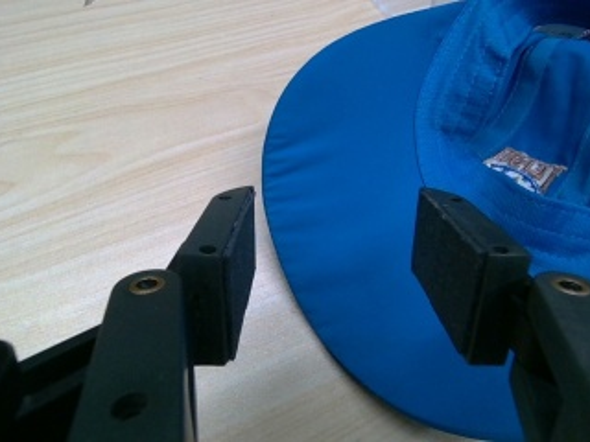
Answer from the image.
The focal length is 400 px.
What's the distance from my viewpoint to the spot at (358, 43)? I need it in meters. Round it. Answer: about 0.16 m
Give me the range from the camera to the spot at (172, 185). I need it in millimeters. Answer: about 179 mm
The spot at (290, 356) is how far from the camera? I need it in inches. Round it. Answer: about 5 in
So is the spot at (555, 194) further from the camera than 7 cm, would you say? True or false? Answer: true
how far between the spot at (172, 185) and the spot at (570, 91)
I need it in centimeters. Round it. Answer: about 18 cm
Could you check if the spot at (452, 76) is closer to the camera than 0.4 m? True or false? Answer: true
